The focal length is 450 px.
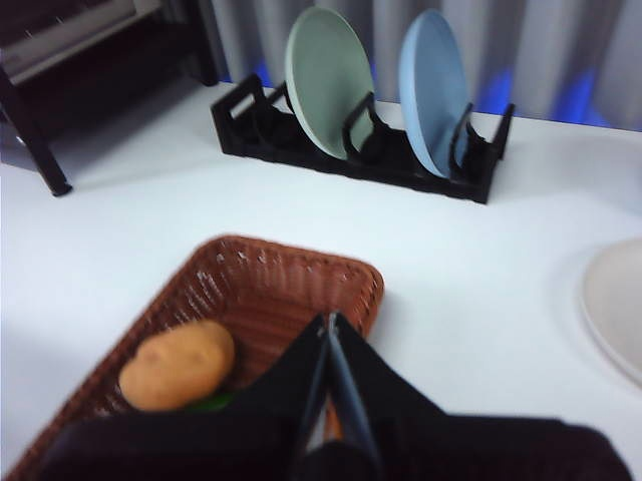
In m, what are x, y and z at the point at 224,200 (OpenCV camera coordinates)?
(-0.145, -0.053, 0.626)

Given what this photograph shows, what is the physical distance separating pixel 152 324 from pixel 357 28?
0.584 m

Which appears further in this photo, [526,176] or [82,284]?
[526,176]

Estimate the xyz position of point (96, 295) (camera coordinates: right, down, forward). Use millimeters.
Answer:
(-262, 63, 514)

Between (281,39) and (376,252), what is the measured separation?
0.478m

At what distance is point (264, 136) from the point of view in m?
0.684

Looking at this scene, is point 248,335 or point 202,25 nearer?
point 248,335

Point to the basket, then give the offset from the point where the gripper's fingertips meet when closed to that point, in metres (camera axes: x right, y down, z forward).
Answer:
(272, 291), offset (-0.059, 0.024, 0.343)

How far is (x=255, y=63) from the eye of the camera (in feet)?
2.868

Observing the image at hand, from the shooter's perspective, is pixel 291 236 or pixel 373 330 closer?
pixel 373 330

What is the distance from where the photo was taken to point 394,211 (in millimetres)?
578

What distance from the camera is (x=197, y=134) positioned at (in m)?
0.776

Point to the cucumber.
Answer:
(213, 402)

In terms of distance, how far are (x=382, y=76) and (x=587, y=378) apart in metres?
0.571

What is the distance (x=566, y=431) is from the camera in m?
0.056

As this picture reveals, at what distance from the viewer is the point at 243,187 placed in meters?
0.648

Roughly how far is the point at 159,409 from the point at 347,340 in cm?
28.9

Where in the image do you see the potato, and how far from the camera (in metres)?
(179, 364), 0.347 metres

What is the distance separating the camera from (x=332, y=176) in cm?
64.8

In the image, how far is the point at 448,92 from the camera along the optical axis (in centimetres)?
61.8
